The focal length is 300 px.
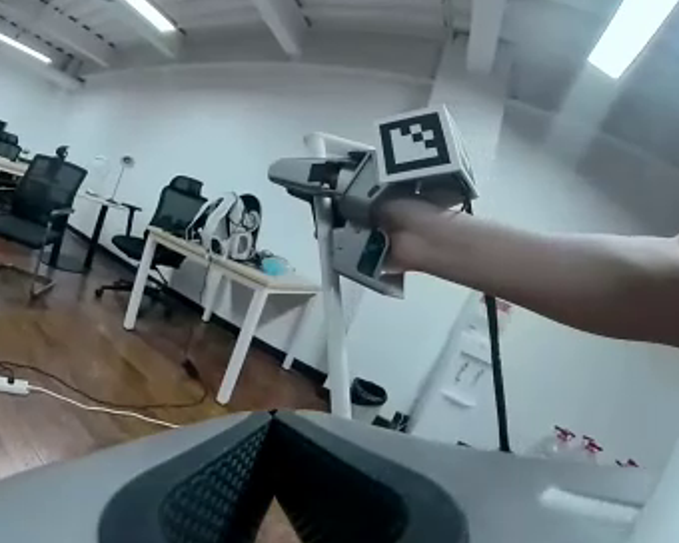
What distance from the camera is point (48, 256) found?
208.0 centimetres

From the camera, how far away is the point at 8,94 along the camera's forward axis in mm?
2557

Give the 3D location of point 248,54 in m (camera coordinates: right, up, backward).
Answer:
(-0.842, 2.279, -2.647)

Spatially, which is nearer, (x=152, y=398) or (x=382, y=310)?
(x=152, y=398)

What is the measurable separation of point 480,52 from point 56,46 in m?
6.112

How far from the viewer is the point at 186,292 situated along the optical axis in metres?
2.729

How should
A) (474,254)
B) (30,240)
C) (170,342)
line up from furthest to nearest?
(170,342), (30,240), (474,254)

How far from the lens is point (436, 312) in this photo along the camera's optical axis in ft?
6.691

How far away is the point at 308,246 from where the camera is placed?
2.469m

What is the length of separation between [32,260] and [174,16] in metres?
3.096

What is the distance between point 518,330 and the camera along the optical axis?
2.081 metres

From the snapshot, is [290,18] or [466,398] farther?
[290,18]

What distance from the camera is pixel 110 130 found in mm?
3133

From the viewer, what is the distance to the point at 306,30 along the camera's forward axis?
2.441 meters

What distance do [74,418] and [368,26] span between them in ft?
11.214

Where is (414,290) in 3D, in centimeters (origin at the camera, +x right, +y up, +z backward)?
(50.6, -12.7, -207.4)

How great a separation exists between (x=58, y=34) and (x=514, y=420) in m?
6.639

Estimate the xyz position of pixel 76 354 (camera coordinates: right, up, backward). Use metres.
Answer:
(-1.370, -0.464, -1.197)

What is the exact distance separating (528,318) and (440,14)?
2318mm

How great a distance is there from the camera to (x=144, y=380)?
1.345 metres

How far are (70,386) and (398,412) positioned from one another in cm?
205.5

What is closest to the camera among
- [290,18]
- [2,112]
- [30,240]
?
[30,240]
